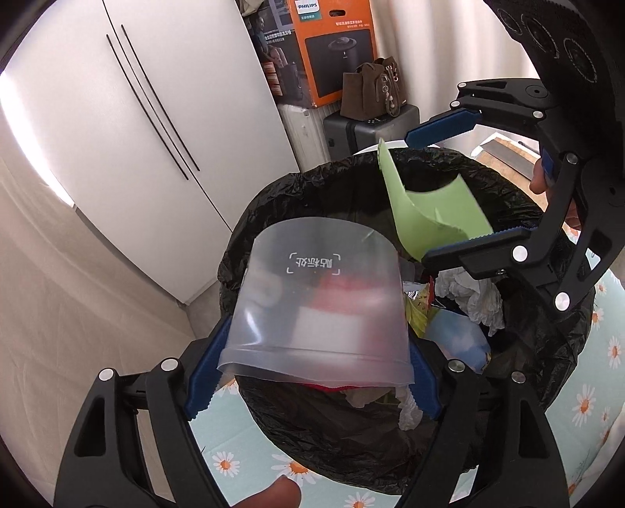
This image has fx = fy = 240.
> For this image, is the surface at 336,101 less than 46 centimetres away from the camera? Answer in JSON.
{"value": false}
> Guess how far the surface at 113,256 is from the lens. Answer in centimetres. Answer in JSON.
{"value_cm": 79.0}
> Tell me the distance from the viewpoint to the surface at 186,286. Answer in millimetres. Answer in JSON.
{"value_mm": 1221}
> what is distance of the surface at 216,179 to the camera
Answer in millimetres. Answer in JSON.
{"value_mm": 1019}
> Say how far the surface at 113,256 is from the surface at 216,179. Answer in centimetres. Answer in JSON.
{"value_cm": 60.3}
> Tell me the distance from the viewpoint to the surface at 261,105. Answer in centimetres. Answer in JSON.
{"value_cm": 93.4}
